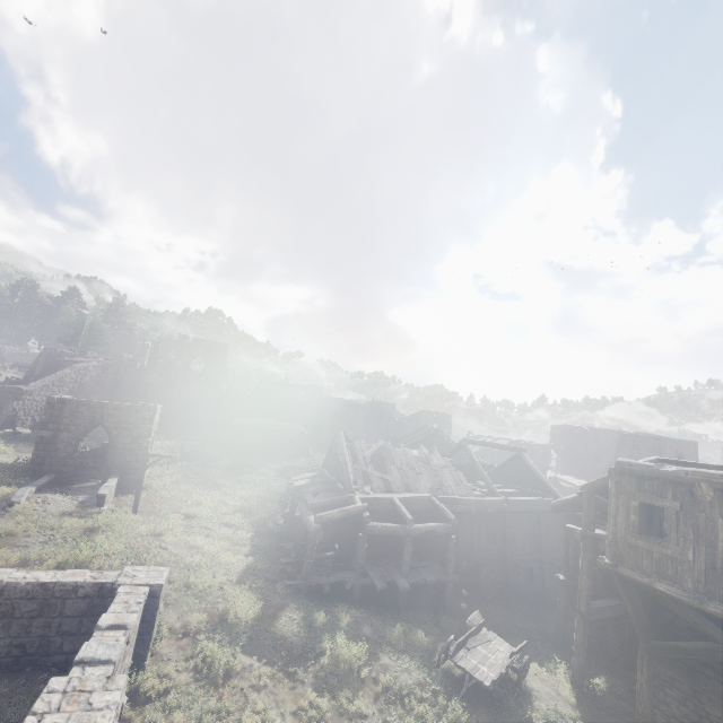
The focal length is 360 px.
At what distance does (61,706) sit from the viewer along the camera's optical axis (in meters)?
6.21

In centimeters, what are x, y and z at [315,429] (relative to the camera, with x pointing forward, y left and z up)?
(5097, 645, -964)

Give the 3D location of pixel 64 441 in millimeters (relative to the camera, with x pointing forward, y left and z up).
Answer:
(22562, 18508, -4971)

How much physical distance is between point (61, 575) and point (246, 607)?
597 cm

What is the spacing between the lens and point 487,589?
2009cm

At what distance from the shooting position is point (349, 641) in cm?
1289

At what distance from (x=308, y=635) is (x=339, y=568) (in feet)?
15.9

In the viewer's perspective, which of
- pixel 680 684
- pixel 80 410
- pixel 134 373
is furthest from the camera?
pixel 134 373

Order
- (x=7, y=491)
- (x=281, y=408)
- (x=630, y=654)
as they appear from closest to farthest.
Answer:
(x=630, y=654), (x=7, y=491), (x=281, y=408)

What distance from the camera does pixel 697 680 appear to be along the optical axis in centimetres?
1017

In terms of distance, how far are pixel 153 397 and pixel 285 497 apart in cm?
2569

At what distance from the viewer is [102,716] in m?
6.16

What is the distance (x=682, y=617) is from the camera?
975 centimetres

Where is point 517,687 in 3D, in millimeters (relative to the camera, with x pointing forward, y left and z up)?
(12328, -5336, -11115)

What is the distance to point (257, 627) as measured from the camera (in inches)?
505

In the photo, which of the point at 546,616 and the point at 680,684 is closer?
the point at 680,684

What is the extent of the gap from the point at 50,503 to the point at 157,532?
212 inches

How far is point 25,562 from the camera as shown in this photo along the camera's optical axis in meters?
13.7

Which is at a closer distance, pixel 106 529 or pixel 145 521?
pixel 106 529

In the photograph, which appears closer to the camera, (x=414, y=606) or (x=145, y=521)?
(x=414, y=606)

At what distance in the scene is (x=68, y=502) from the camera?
60.8ft

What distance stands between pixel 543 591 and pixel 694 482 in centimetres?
1544

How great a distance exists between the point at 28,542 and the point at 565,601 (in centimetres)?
2311
